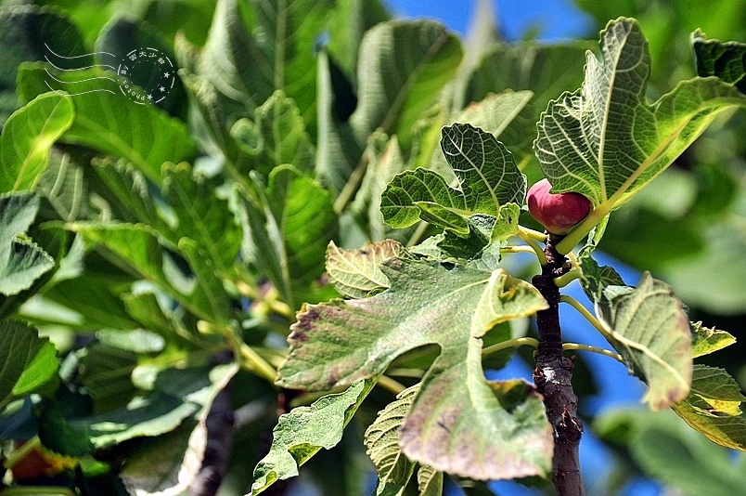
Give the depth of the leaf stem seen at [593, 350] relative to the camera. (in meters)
0.693 m
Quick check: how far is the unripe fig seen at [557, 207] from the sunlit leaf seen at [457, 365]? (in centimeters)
12.0 cm
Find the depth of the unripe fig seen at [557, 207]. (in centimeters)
69.0 cm
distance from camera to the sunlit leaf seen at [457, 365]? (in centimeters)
62.5 cm
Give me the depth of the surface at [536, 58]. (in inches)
38.0 in
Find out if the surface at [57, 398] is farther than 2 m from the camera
no
